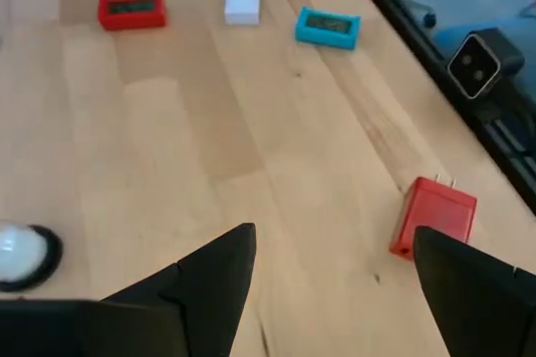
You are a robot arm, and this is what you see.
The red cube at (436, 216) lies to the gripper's right.
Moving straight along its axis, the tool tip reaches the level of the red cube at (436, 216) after 10.7 cm.
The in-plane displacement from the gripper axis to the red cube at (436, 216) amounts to 8.2 cm right and 4.4 cm down.
